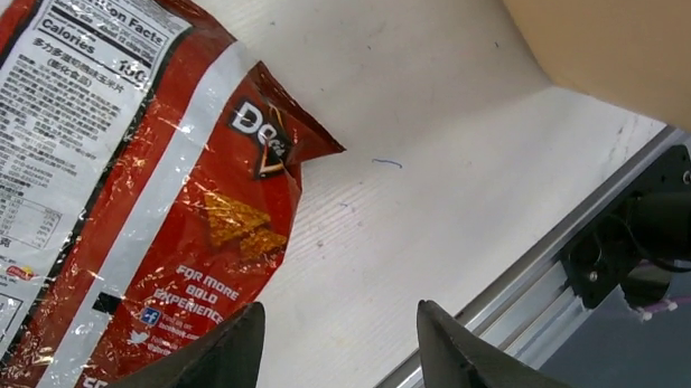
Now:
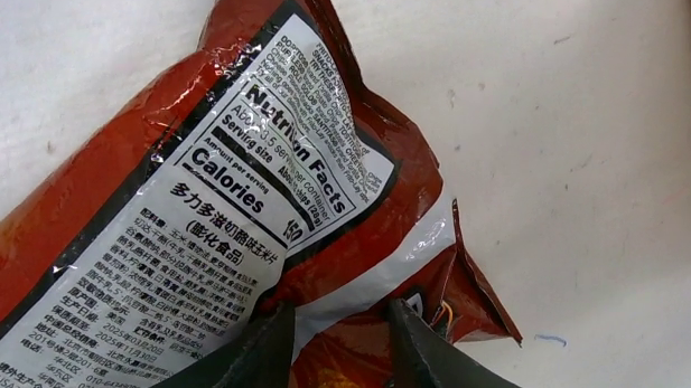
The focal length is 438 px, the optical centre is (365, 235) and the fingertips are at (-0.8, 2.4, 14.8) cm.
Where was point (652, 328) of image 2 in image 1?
[477, 154]
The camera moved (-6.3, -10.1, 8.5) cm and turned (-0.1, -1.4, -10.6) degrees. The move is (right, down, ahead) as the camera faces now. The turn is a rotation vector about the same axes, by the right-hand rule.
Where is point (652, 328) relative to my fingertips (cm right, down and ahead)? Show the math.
Match in image 1: (477, 154)
Lens distortion: small
With the camera's turn undone = (477, 154) rotated by (0.1, 1.4, 10.6) degrees = (502, 176)
Parallax in y = 176 − 328 = -152 px
Pixels from centre = 176 − 235 = -59 px
Depth = (focal length × move down − pixels from centre × move ahead) / parallax = (438 × (-10.1) − (-59) × 8.5) / (-152) = (-4423.8 − (-501.5)) / (-152) = -3922.3 / (-152) = 25.8 cm
Right of the camera ≈ 17.1 cm
Down from the camera ≈ 5.6 cm
Offset = (right, down, depth) − fingertips = (17.1, 5.6, 25.8) − (-0.8, 2.4, 14.8) = (17.9, 3.2, 11.0) cm
Would the fingertips close on that exact spot? no
